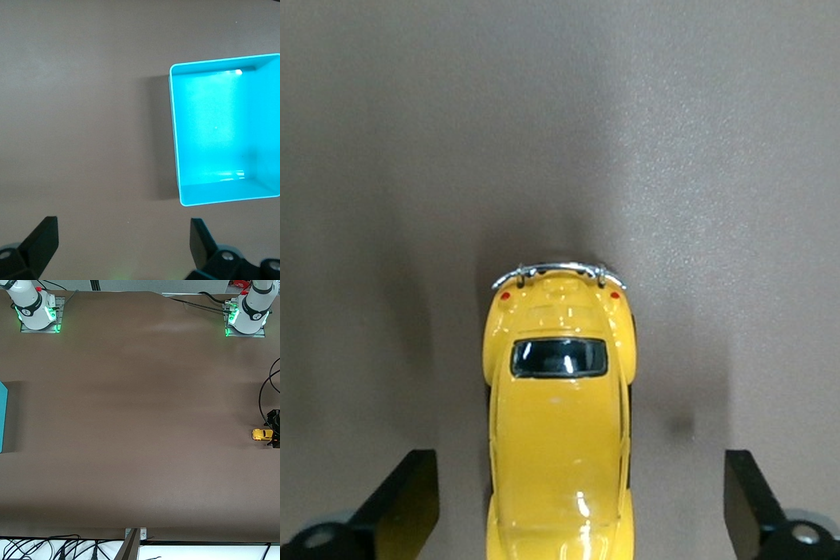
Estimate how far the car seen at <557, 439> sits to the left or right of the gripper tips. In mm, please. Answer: 5 millimeters left
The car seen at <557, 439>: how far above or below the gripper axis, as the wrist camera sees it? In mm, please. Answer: 19 millimeters up
